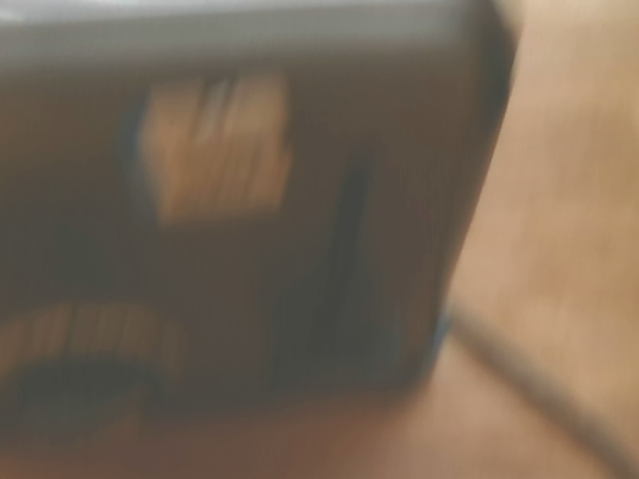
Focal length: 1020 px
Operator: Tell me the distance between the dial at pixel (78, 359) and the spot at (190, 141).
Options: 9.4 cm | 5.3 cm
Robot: 9.4 cm
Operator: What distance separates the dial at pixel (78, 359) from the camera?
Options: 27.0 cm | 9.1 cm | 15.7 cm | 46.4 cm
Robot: 27.0 cm
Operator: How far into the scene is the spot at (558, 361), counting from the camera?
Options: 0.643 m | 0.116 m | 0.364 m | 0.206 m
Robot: 0.364 m
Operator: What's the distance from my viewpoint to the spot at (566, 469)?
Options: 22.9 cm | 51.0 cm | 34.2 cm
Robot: 34.2 cm
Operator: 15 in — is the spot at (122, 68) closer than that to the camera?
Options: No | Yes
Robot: Yes
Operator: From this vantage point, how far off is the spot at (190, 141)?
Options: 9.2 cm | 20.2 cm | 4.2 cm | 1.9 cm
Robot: 20.2 cm
